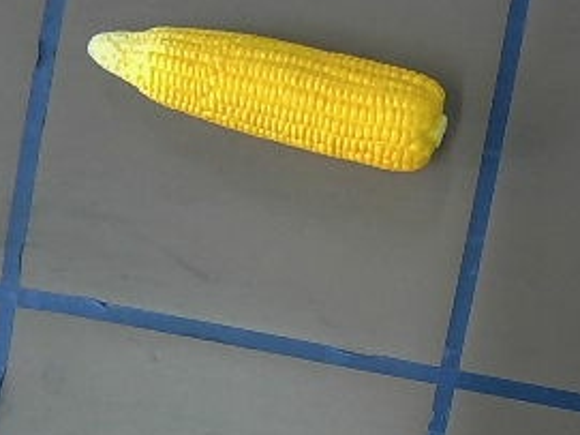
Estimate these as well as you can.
Whats the length of the corn
Roughly is fine.
18 centimetres.

Determine whether the corn is narrower than 10 centimetres. (Y/N)
Y.

